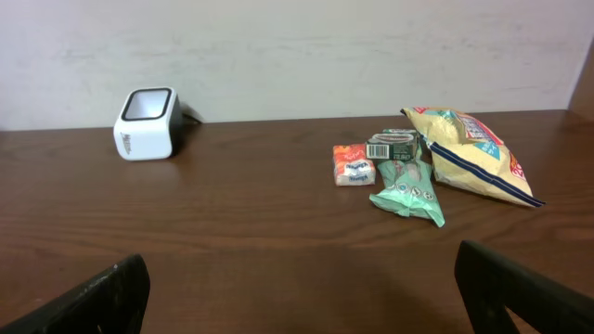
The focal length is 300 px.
(1) What lateral offset separates the yellow chip bag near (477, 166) from the gripper's fingertips?
A. left 21 centimetres
B. right 21 centimetres
Solution: B
(2) What's the range from the camera to the green packet near (406, 199)?
A. 23 centimetres
B. 34 centimetres
Solution: B
(3) sideways move needed to align with the green packet near (406, 199)?
A. right 13 centimetres
B. left 13 centimetres
Solution: A
(4) The yellow chip bag — how far ahead of the fingertips along the approach axis?
A. 8 centimetres
B. 25 centimetres
C. 14 centimetres
D. 5 centimetres
Solution: B
